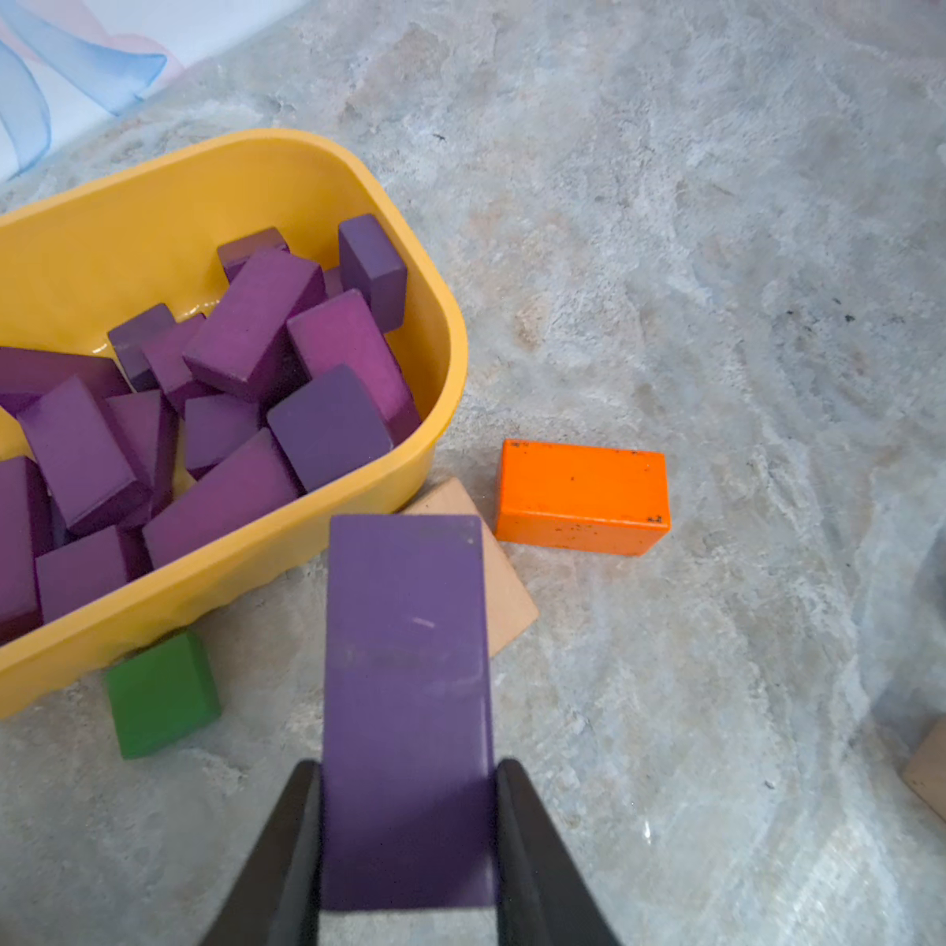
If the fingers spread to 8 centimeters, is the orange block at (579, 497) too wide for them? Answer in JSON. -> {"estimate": false}
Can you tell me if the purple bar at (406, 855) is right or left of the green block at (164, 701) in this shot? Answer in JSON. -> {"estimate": "right"}
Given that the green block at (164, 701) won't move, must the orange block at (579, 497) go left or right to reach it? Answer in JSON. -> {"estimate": "left"}
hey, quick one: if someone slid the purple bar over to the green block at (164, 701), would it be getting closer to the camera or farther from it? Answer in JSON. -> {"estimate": "farther"}
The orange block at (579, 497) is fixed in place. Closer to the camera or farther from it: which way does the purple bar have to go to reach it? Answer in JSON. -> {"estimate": "farther"}
